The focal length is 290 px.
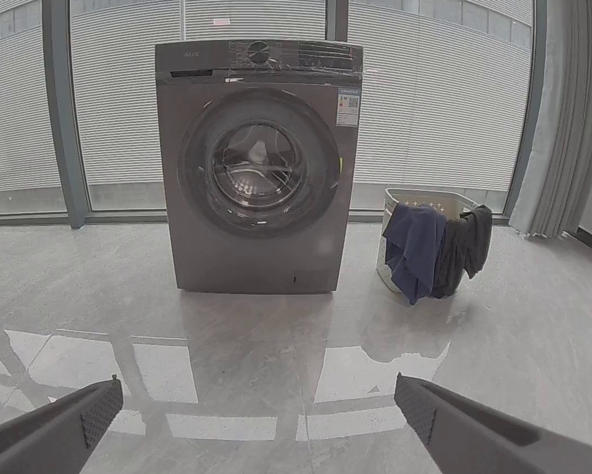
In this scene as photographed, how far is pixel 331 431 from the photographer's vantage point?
1.974 ft

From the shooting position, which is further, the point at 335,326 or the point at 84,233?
the point at 84,233

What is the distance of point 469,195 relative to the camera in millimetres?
1912

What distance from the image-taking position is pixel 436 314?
3.340 feet

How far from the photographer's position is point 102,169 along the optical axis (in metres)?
1.46

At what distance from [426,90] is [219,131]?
1384 millimetres

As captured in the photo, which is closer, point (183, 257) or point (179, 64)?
point (179, 64)

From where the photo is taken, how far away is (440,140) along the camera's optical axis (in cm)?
171.5

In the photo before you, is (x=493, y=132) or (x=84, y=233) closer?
(x=84, y=233)

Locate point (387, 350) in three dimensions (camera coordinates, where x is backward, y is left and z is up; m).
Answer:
(-0.850, -0.284, -0.341)

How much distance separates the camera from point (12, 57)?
3.397 ft

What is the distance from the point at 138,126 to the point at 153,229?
58.8 cm

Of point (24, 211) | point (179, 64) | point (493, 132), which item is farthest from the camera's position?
point (493, 132)

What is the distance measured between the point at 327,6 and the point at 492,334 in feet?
5.26

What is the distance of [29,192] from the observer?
139.8 cm

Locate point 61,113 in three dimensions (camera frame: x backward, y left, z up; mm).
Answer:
(-1174, 1229, 675)

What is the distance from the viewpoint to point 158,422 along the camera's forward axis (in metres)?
0.56

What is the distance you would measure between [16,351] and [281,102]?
3.680 feet

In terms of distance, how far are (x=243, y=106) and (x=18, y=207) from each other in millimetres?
1838

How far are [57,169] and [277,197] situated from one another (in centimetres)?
134.3

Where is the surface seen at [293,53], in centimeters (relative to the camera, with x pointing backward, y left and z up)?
(-71.2, -0.5, 49.5)

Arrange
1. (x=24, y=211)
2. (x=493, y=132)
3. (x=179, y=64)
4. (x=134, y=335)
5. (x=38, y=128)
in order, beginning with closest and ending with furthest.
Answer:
(x=179, y=64)
(x=134, y=335)
(x=38, y=128)
(x=24, y=211)
(x=493, y=132)

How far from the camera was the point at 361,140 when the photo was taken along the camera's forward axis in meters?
1.64
